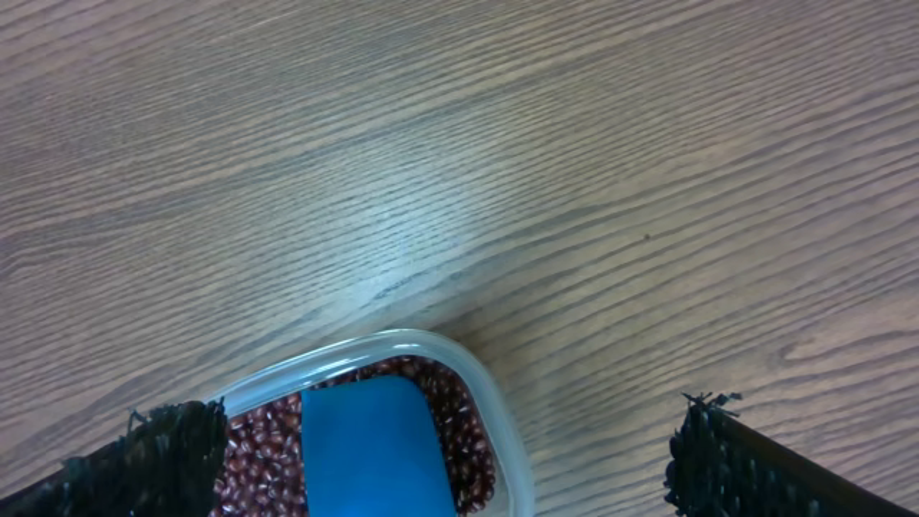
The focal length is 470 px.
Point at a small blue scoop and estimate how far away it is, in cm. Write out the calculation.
Pixel: (371, 447)
Edge pixels: (304, 458), (438, 444)
Size in pixels = √((438 − 304)² + (458 − 444)²) = 135 px
Physical size ≈ 4.8 cm
Distance = focal length × physical size ÷ size in pixels = 470 × 4.8 ÷ 135 = 16.7 cm
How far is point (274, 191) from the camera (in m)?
0.270
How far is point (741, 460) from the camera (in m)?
0.075
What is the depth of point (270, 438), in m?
0.223
